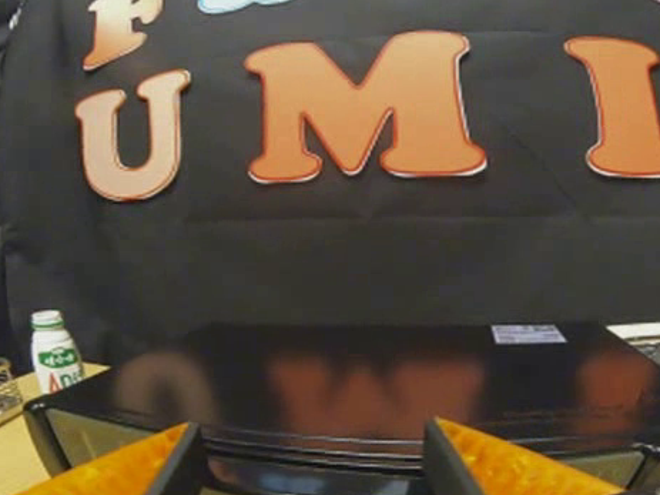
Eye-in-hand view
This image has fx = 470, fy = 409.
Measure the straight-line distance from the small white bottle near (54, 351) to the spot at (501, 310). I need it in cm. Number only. 65.0
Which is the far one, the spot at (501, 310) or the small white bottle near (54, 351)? spot at (501, 310)
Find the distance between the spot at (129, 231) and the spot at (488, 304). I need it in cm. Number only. 69.7
